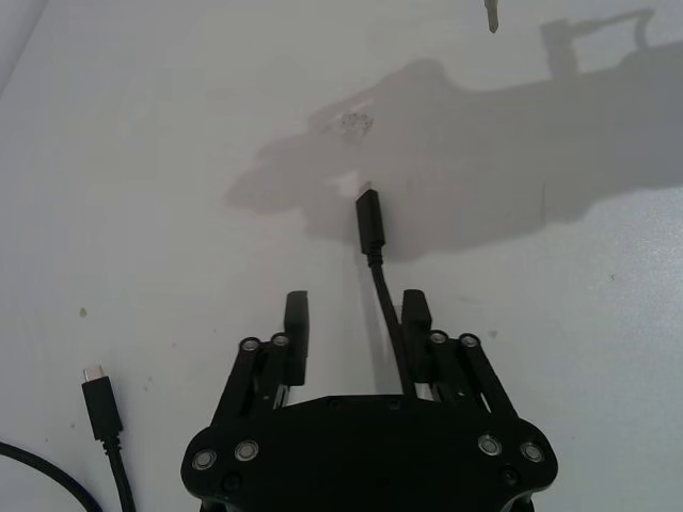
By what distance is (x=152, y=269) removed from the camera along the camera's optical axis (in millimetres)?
223

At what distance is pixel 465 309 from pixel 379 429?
0.09 metres

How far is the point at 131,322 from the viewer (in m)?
0.22

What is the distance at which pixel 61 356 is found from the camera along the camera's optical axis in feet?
0.72

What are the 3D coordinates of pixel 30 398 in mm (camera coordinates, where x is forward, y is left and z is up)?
(217, 162, -74)

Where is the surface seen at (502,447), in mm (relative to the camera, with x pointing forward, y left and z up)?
(98, -38, -45)

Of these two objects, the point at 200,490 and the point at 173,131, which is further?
the point at 173,131

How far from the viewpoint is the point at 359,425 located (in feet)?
0.33

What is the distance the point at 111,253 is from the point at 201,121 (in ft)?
0.30

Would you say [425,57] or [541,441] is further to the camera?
[425,57]

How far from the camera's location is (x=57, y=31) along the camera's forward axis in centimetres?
33.0

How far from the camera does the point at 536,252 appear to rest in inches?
6.85

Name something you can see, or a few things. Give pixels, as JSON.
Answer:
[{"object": "data cable", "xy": [371, 228]}]

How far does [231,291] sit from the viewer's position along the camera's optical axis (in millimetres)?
207

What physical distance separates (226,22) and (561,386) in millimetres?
271

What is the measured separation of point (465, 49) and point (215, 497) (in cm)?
21.4

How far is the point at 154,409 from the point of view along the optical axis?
0.20 m

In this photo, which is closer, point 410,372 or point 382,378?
point 410,372
